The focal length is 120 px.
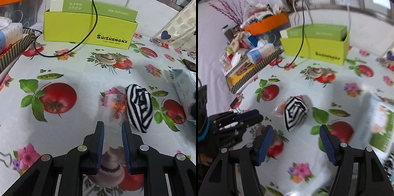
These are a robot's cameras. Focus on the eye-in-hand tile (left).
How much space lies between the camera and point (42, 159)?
0.067m

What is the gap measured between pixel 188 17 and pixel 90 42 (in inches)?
17.22

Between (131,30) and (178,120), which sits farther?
(131,30)

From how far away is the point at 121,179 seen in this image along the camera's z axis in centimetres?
12.9

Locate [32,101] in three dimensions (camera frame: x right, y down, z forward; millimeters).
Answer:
(-109, 6, 179)

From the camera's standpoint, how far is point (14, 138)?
0.449 feet

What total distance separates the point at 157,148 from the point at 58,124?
15.5cm

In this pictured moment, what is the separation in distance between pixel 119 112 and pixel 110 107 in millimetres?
14

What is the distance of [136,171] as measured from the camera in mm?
65

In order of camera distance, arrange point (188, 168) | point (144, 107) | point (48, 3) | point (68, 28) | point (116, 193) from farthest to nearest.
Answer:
1. point (48, 3)
2. point (68, 28)
3. point (144, 107)
4. point (116, 193)
5. point (188, 168)

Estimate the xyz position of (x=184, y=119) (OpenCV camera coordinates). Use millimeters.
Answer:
(182, 48, 205)

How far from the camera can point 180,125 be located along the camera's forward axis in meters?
0.194

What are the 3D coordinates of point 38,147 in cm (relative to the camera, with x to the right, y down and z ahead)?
(-8.1, 6.6, 13.9)

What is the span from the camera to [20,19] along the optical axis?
0.974ft

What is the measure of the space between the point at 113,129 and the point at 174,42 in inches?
20.21

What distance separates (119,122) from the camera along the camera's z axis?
177mm

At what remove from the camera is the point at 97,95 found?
210 millimetres

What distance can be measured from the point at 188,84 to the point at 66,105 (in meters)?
0.246

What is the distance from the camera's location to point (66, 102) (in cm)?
19.0

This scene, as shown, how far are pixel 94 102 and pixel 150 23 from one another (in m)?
0.439

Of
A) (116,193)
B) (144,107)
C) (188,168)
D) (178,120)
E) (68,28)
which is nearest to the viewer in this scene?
(188,168)

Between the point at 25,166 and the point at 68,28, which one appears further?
the point at 68,28

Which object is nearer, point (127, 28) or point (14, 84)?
point (14, 84)
